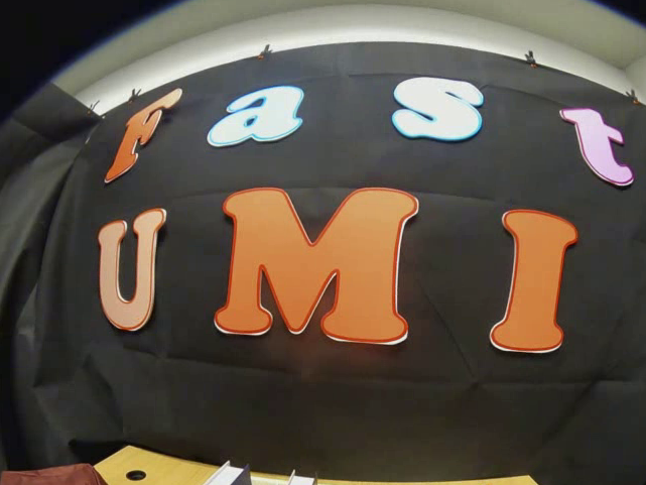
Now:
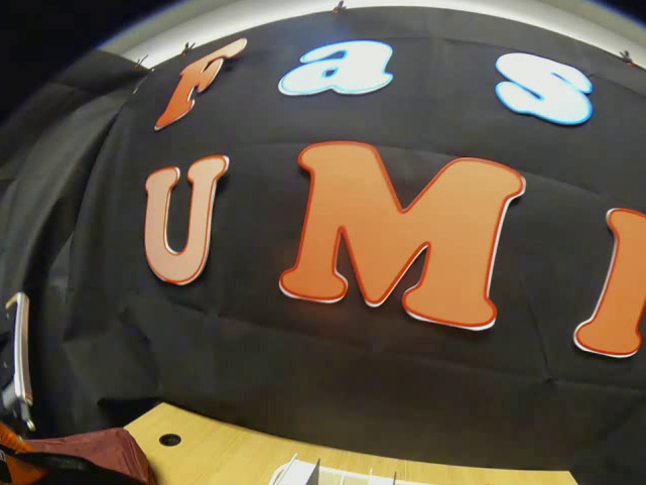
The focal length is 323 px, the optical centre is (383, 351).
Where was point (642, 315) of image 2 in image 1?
[558, 308]
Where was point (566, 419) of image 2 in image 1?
[507, 422]
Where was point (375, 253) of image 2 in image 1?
[292, 285]
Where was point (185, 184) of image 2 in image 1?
[132, 235]
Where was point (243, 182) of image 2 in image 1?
[179, 230]
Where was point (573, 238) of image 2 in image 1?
[473, 246]
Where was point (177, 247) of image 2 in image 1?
[128, 296]
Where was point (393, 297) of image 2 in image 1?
[313, 324]
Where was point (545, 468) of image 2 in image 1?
[503, 475]
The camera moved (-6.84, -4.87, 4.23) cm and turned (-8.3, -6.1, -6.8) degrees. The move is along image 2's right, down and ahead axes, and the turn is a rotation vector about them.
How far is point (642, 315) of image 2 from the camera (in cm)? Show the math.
Same point in image 1: (558, 308)
Lens distortion: too large to triangulate
Depth by eye ≈ 44.4 cm
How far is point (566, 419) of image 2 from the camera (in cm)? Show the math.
Same point in image 1: (507, 422)
Lens distortion: too large to triangulate
Depth by eye ≈ 58.4 cm
